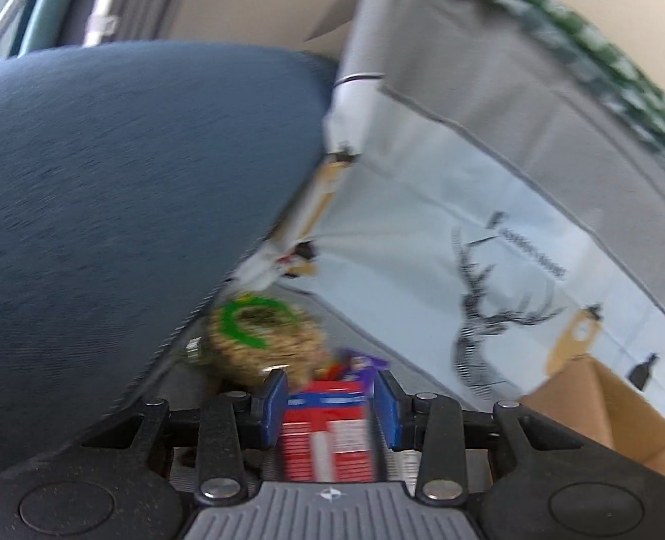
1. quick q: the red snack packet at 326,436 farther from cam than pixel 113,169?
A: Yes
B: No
A
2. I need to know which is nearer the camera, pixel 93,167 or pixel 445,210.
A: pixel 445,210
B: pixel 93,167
B
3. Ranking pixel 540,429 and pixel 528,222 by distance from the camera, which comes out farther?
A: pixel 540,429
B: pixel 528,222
B
